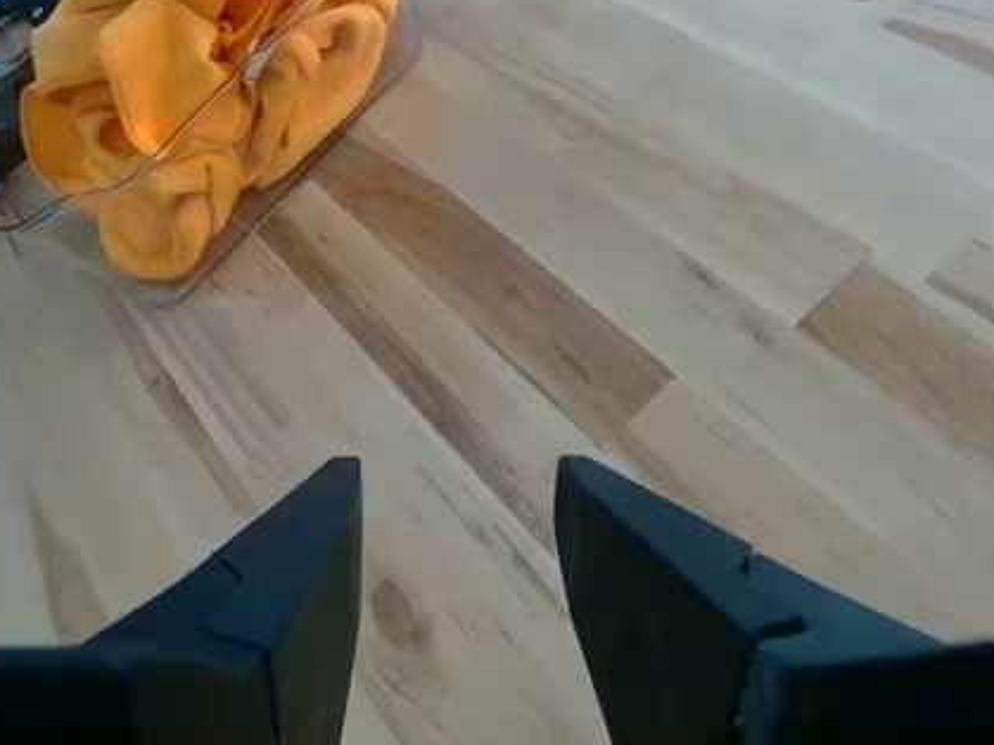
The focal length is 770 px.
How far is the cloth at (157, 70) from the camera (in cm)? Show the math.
Actual size ≈ 14.8 cm
Edges: (46, 23), (321, 141)
Apparent size = √((321 − 46)² + (141 − 23)²) = 299 px
Distance from the camera = focal length × actual size ÷ apparent size = 770 × 14.8 ÷ 299 = 38.1 cm
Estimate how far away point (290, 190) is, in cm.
44.5
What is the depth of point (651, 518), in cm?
8.4
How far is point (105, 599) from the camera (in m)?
0.384
